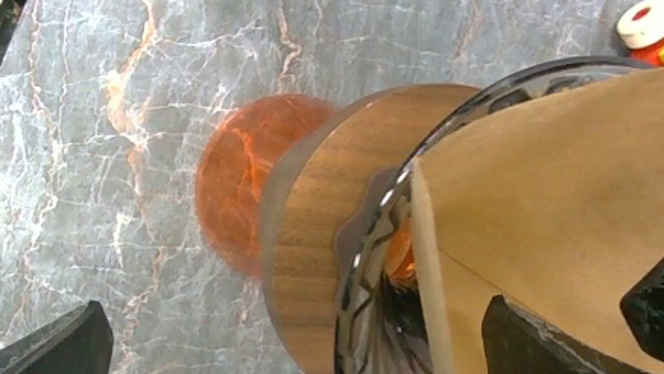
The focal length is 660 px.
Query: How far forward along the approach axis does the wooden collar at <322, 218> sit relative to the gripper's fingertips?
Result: About 0.034 m.
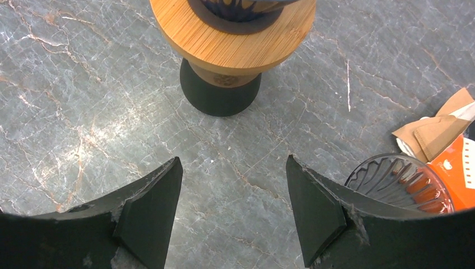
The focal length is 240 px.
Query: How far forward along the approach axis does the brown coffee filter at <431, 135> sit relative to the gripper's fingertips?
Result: About 0.092 m.
